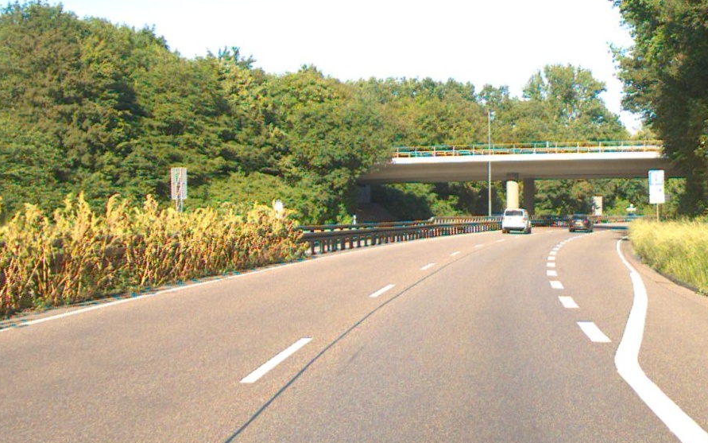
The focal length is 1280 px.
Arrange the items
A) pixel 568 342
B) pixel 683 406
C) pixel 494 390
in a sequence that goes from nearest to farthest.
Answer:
pixel 683 406, pixel 494 390, pixel 568 342

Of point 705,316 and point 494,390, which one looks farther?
point 705,316

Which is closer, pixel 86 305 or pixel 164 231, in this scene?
pixel 86 305

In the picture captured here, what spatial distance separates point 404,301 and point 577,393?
913 centimetres

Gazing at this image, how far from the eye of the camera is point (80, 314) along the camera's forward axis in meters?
16.2

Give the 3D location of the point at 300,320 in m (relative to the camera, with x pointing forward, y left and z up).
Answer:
(16.09, 0.65, -1.16)

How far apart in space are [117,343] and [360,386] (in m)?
3.43

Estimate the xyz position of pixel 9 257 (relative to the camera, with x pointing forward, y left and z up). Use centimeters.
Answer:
(1863, 474, -47)

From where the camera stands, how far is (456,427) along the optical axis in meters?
8.83

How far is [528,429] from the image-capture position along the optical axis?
875 cm

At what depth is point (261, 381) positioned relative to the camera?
10665 millimetres

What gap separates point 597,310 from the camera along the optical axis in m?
18.8

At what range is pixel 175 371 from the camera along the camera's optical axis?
449 inches

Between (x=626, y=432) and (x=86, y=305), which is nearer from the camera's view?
(x=626, y=432)

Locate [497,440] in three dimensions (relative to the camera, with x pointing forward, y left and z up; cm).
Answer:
(828, -92, -135)

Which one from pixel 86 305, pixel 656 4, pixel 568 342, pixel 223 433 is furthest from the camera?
pixel 656 4

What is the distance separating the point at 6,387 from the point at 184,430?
216cm

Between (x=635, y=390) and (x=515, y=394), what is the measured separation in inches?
43.6

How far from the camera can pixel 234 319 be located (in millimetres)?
16117

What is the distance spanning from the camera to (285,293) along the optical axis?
20.4 m

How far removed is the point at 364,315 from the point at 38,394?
766 centimetres

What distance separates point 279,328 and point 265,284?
7463mm

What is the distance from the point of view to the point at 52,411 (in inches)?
359
